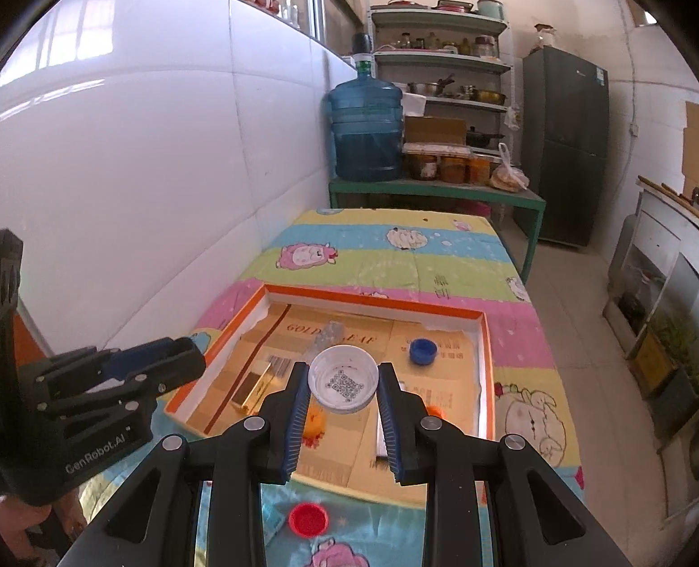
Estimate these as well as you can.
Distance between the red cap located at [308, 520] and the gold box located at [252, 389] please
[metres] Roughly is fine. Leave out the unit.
0.14
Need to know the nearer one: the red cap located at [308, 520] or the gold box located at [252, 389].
red cap
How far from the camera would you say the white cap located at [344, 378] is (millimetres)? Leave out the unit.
117
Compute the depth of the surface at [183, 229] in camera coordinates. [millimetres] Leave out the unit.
347
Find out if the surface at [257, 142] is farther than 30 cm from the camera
yep
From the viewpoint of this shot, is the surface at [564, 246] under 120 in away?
yep
